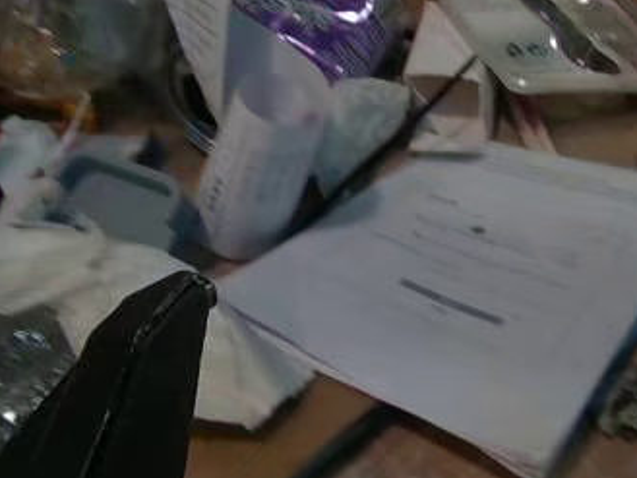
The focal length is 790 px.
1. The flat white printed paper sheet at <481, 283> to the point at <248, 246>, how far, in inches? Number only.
2.8
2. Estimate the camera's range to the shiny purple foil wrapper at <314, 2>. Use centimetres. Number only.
29.4
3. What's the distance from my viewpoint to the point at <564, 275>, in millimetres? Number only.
223
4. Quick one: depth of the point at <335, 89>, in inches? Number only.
10.5
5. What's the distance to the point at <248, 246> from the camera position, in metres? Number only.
0.242
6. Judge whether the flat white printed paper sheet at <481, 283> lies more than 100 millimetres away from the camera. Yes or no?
yes
